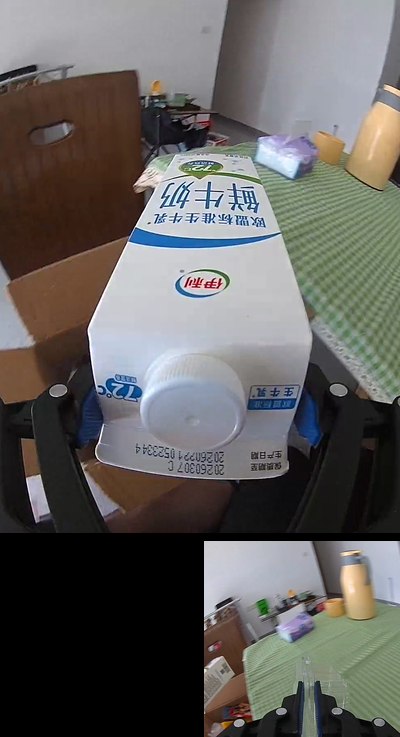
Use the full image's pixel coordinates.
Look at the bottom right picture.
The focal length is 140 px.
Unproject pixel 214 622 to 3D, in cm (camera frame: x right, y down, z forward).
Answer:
(-133.2, -27.8, 175.8)

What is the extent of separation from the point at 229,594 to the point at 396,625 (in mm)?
2473

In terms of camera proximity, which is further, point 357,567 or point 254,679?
point 357,567

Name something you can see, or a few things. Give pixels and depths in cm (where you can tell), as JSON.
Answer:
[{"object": "yellow cup", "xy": [335, 606], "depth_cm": 65.6}, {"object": "yellow jug", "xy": [357, 584], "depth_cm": 50.3}, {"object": "purple tissue pack", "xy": [296, 627], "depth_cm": 55.6}, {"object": "clear plastic container", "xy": [324, 687]}]

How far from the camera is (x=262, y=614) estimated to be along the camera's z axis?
2405mm

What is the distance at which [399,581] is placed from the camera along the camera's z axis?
6.609 ft

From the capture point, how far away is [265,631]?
263.1 centimetres

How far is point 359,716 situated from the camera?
8.47 inches

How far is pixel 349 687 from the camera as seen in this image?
0.28 meters

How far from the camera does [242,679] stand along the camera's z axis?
49.1cm

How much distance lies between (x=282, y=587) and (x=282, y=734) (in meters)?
2.67

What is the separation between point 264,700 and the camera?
322 millimetres

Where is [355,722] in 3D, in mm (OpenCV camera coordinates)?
(29, 46, 61)

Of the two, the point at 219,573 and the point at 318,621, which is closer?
the point at 318,621

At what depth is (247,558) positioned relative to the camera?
2.02 metres

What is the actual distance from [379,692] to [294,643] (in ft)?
1.23

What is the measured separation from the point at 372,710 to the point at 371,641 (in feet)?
0.83

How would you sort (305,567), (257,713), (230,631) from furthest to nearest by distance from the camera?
(305,567)
(230,631)
(257,713)
